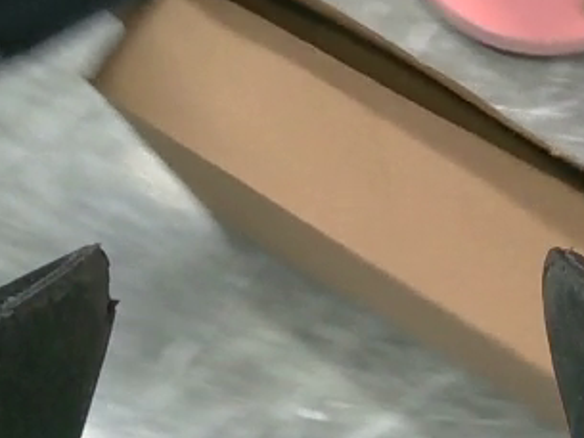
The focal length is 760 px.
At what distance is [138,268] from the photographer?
0.486m

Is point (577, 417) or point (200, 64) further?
point (200, 64)

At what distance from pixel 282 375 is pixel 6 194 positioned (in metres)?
0.222

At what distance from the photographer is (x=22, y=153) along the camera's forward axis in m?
0.522

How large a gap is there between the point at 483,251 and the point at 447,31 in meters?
0.282

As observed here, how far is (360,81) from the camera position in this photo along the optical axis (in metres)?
0.289

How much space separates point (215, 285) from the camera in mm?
476

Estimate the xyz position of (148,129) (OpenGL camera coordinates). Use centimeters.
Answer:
(-5.9, 3.8, -31.8)

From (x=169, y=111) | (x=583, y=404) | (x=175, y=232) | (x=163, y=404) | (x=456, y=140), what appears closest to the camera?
(x=583, y=404)

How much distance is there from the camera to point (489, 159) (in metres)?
0.273

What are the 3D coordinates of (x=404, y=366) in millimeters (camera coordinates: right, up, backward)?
(67, -87, -446)

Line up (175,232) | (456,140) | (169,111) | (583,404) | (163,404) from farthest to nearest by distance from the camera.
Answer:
(175,232) > (163,404) > (169,111) > (456,140) > (583,404)

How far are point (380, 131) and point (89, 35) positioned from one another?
0.333 meters

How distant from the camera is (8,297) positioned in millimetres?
119

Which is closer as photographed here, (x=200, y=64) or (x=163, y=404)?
(x=200, y=64)

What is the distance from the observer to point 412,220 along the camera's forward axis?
0.277 metres

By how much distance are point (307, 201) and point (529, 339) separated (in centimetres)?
9.5

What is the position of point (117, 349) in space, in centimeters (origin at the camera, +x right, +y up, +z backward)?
(-10.5, -7.8, -47.2)

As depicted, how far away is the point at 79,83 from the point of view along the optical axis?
21.03 inches

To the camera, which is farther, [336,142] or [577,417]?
[336,142]

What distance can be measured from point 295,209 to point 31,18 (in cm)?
12.1

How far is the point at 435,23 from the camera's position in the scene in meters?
0.514

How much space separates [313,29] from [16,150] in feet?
0.981
